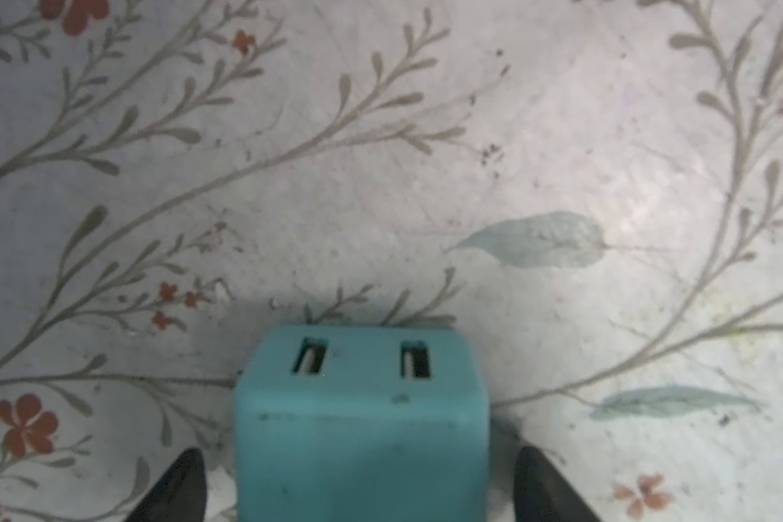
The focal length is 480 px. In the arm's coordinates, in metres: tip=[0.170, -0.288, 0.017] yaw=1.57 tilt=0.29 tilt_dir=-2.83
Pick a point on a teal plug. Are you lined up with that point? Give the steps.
Teal plug: at (358, 513)
Going straight down, the gripper lands at: (354, 479)
Error right in the image ≈ 0.003 m
Error up in the image ≈ 0.013 m, after correcting for the viewing angle (in raw pixels, the point is below the landing spot)
Image right, in the arm's axes = (cos(yaw), sin(yaw)) = (cos(1.57), sin(1.57)) = (0.001, 1.000)
Image up, in the arm's axes = (-sin(yaw), cos(yaw)) = (-1.000, 0.001)
Move = error right × image right + error up × image up = 0.003 × (0.001, 1.000) + 0.013 × (-1.000, 0.001) = (-0.013, 0.003) m
Target = tip + move = (0.170, -0.288) + (-0.013, 0.003) = (0.157, -0.285) m
Length of the move = √((-0.013)² + 0.003²) = 0.013 m
Lined up (within 0.02 m)? 0.013 < 0.02, so yes
